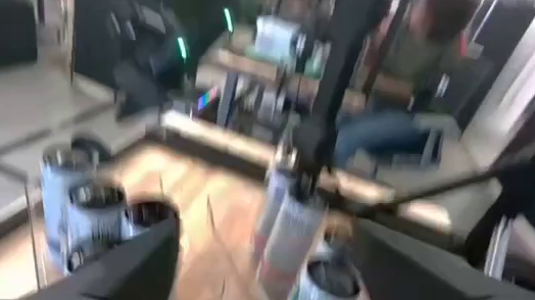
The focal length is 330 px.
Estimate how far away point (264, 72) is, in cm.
166.8
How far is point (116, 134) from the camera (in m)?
2.494
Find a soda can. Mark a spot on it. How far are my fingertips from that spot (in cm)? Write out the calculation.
Where the fingertips would meet: at (271, 234), depth ≈ 11.0 cm
Soda can: at (97, 196), depth ≈ 33.1 cm
Ahead = object depth - fingertip depth = 33.1 - 11.0 = 22.1 cm
Right of the fingertips ≈ -15.4 cm
Down from the fingertips ≈ 0.0 cm
Straight-line distance = √(ahead² + right² + down²) = √(22.1² + (-15.4)² + 0.0²) = 26.9 cm
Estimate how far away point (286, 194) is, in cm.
43.0
